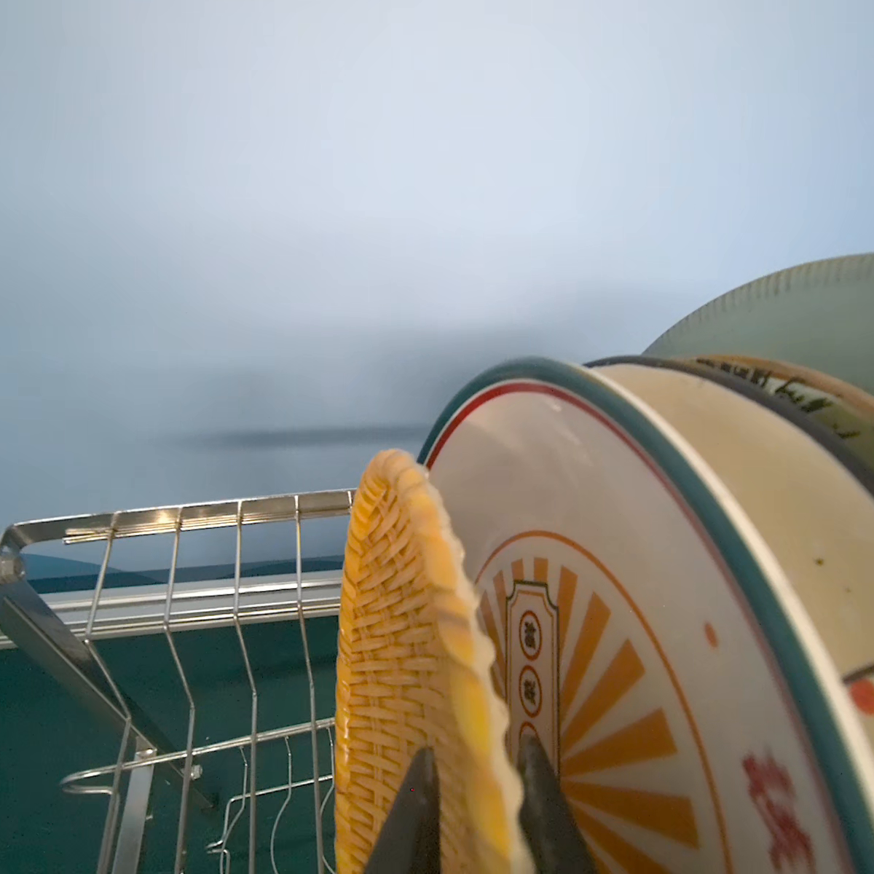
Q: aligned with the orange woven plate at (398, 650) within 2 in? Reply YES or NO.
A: YES.
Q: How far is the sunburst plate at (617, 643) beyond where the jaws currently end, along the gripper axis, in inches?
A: 0.3
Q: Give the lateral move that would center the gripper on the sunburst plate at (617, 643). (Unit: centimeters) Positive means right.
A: 2.8
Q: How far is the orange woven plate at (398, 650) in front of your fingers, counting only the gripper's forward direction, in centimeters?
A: 4.3
